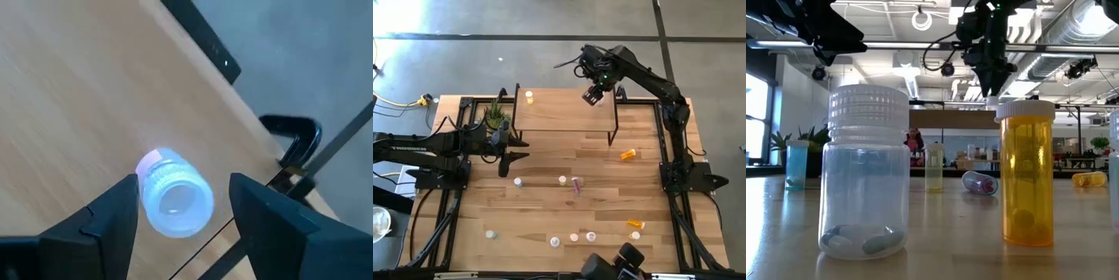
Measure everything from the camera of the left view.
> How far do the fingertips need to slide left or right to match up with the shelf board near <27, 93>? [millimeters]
94 mm left
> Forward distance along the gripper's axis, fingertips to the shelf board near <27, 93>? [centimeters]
5.7 cm
